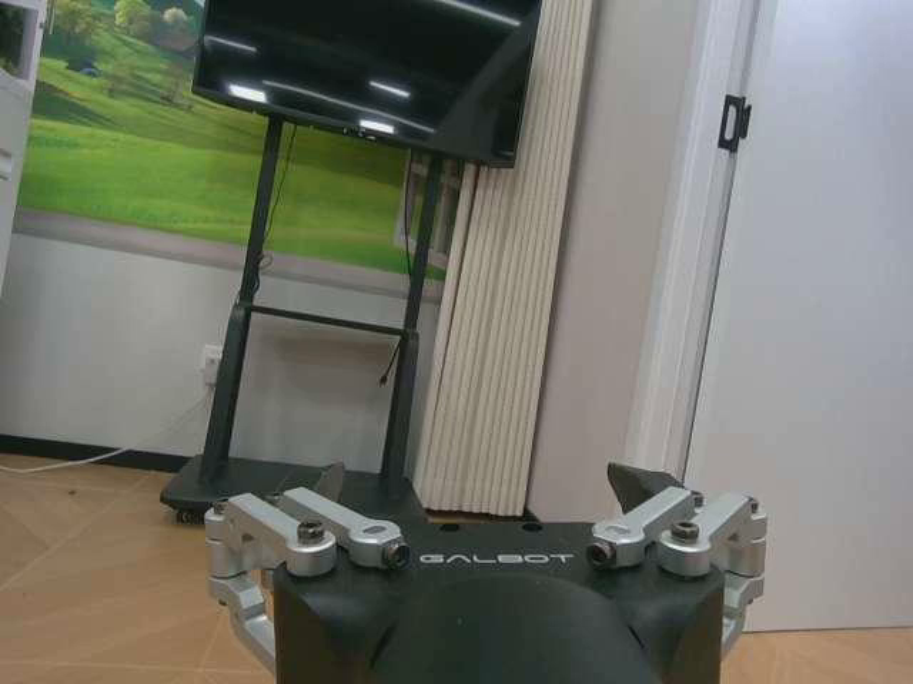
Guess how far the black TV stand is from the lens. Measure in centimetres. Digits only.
152.6

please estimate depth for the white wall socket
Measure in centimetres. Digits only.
180.4

